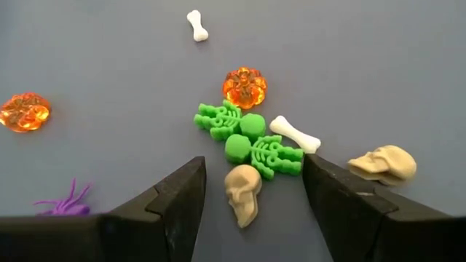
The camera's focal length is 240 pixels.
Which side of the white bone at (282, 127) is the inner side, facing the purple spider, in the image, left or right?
left
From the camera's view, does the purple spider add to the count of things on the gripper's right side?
no
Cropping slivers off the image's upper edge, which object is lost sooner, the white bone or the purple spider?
the white bone
